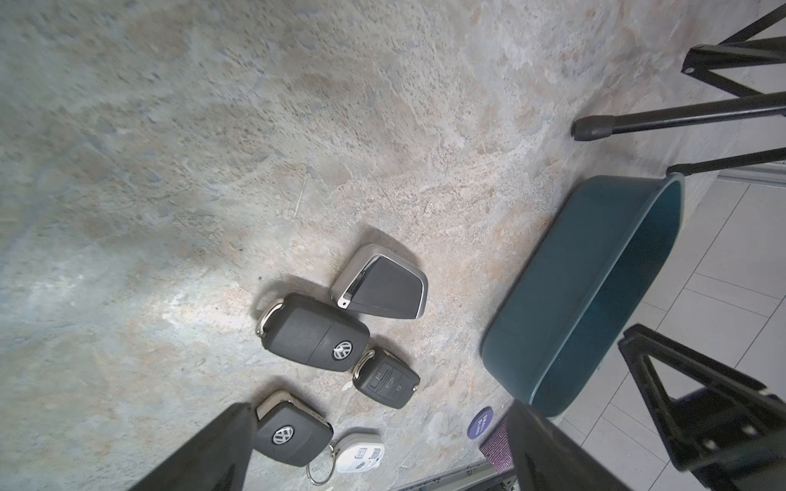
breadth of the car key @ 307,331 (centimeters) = 3.3
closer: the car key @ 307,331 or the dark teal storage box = car key
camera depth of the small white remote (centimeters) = 22.1
